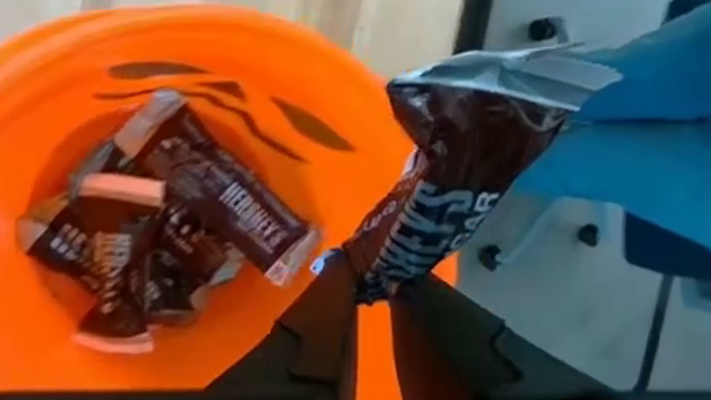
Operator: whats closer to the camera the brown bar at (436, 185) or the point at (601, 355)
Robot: The brown bar at (436, 185)
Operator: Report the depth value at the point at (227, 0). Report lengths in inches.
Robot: 9.2 inches
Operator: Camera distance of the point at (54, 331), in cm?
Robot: 18.3 centimeters
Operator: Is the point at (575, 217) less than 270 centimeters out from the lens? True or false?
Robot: True
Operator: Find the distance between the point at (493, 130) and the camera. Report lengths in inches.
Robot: 2.9 inches
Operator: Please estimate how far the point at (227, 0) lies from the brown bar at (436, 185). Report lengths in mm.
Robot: 190 millimeters
